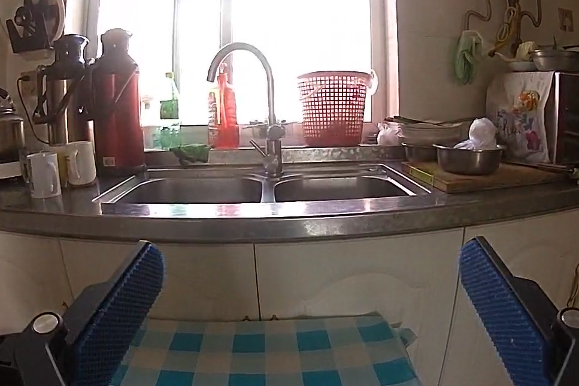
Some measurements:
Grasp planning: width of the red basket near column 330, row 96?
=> Approx. 186 mm.
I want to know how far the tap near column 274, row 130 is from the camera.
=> Approx. 989 mm.
